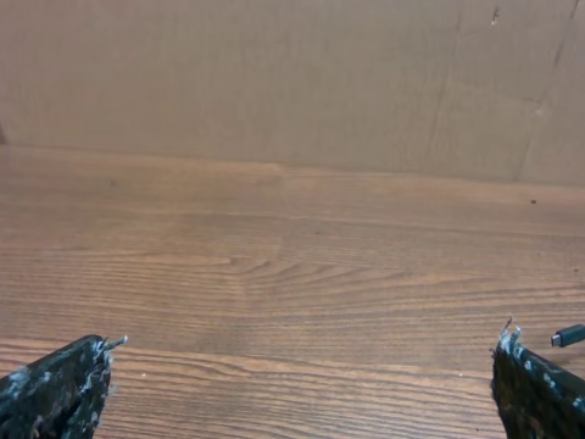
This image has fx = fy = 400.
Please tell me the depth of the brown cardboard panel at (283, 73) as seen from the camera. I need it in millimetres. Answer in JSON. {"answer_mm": 561}
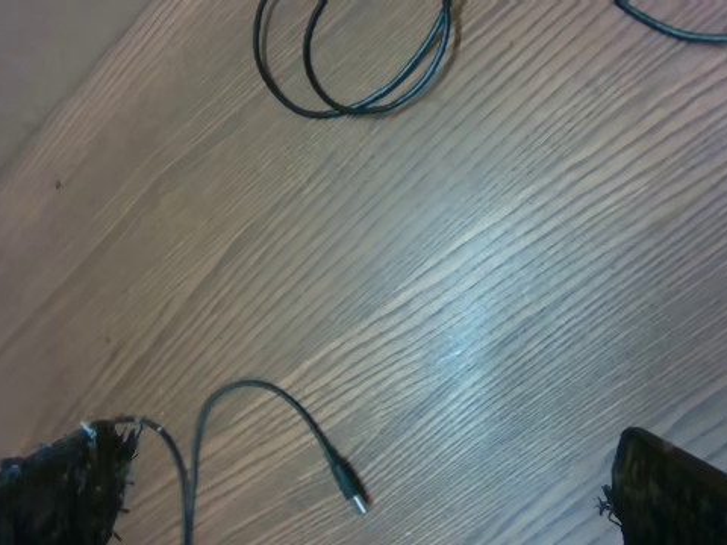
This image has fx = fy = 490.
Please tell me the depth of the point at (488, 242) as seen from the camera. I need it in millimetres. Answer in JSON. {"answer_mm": 337}
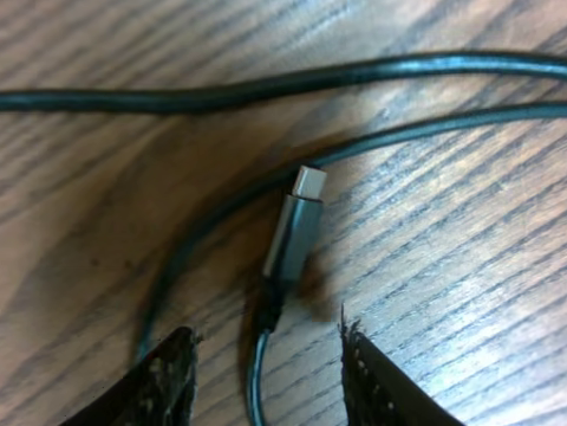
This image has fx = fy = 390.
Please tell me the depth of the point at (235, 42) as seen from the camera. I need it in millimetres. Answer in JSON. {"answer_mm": 88}
